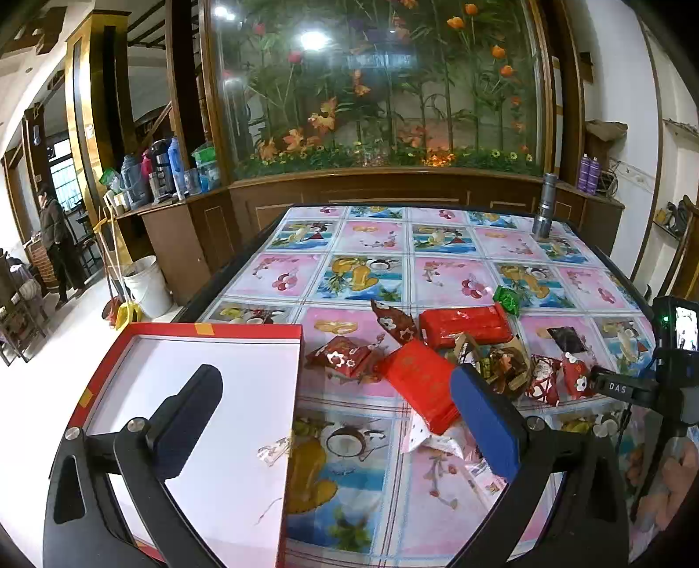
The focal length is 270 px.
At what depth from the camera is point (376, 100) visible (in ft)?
3.578

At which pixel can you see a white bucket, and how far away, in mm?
(147, 285), 1415 mm

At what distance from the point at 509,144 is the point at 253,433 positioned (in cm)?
158.0

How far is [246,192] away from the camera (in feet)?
4.294

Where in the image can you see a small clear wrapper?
[274,452]

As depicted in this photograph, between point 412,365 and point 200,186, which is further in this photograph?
point 200,186

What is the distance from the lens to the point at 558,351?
252 mm

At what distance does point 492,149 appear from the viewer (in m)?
1.154

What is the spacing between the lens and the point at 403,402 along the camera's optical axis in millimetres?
233

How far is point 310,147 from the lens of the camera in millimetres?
1220

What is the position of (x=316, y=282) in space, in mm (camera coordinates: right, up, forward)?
(-49, 2, 408)

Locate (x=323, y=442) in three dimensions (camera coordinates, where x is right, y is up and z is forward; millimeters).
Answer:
(-21, -135, 203)

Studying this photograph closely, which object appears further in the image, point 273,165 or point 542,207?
point 273,165

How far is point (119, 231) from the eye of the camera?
134.1 cm

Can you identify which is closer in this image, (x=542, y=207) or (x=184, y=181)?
(x=542, y=207)

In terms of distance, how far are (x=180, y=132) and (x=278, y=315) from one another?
4.692 ft

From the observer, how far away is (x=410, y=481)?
0.167 metres

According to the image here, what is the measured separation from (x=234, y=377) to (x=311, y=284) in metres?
0.192

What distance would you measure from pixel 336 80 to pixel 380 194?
2.043ft
